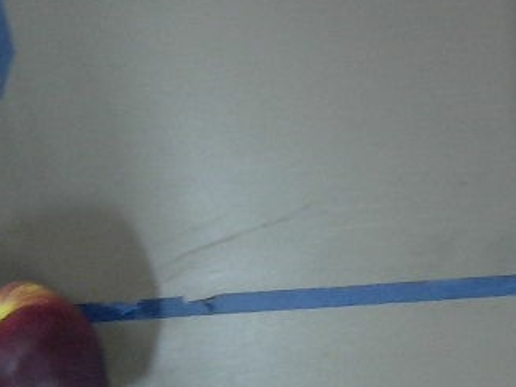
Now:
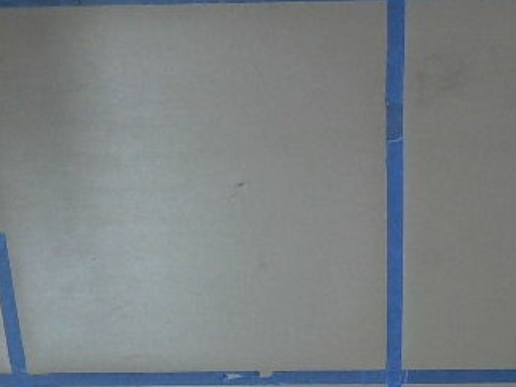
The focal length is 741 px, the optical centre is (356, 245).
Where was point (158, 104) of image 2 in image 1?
out of view
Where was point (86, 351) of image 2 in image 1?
out of view
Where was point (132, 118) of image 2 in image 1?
out of view
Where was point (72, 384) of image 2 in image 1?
out of view
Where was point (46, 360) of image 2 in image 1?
out of view
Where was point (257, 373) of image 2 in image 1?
out of view
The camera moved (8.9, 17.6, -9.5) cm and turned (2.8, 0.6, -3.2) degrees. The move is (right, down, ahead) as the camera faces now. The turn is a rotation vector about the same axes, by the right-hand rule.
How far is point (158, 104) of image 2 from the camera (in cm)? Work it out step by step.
In image 1: out of view, so can't triangulate
Estimated depth ≈ 43.0 cm
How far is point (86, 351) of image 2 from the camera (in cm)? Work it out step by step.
In image 1: out of view, so can't triangulate
Estimated depth ≈ 47.8 cm
